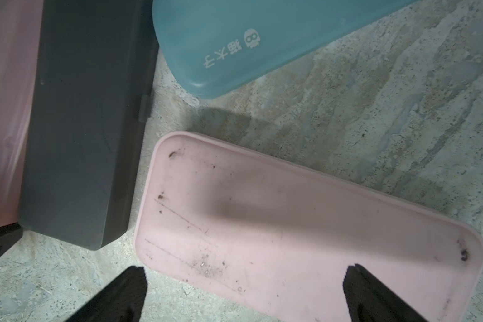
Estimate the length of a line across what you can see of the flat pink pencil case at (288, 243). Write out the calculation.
Physical size ≈ 19.5 cm
Endpoints: (143, 195), (468, 303)
Size in the image = √((468 − 143)² + (303 − 195)²) = 342 px
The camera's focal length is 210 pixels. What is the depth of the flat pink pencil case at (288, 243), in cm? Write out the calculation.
Depth = focal length × physical size ÷ size in the image = 210 × 19.5 ÷ 342 = 12.0 cm
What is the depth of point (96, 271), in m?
0.177
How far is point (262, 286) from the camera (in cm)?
12.7
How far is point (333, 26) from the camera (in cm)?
12.7
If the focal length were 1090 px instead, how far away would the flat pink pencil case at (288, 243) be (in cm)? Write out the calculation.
Depth = focal length × physical size ÷ size in the image = 1090 × 19.5 ÷ 342 = 62.1 cm
